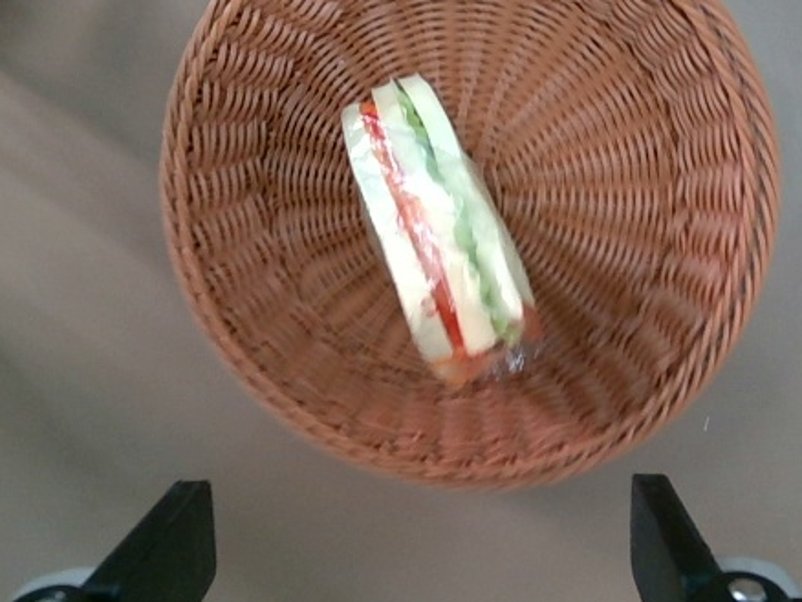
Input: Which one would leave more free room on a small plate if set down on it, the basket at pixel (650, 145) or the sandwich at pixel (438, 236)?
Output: The sandwich
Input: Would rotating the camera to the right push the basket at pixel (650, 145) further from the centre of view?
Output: No
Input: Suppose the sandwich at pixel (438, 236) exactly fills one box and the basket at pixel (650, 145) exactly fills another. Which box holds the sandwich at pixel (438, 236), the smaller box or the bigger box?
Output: The smaller box
